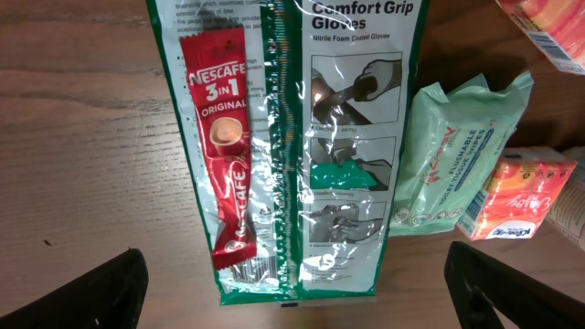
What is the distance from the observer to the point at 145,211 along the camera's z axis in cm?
21.2

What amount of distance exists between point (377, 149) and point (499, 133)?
0.07 m

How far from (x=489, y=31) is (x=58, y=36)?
0.779ft

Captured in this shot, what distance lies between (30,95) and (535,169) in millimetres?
313

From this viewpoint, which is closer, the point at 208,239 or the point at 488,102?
the point at 488,102

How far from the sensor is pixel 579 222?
0.21m

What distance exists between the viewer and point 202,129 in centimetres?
15.8

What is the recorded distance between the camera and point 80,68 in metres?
0.16

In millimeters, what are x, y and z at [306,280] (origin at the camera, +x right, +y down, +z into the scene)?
(14, 96, 242)

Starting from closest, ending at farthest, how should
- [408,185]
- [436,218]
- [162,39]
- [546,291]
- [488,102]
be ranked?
[546,291] < [162,39] < [488,102] < [408,185] < [436,218]

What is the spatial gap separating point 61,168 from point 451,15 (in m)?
0.25

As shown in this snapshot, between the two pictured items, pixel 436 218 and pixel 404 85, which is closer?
pixel 404 85

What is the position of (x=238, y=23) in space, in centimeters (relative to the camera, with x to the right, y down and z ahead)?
(-2.5, -6.8, 14.4)

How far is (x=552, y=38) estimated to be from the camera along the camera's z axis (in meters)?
0.16

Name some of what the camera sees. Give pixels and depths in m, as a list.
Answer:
- mint-green wipes pack (457,156): 0.181 m
- barcode (254,270): 0.234 m
- orange-and-white tissue pack (516,197): 0.209 m

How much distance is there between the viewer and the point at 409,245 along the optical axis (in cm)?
26.8

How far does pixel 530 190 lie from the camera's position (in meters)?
0.21

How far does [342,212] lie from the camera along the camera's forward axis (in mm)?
205
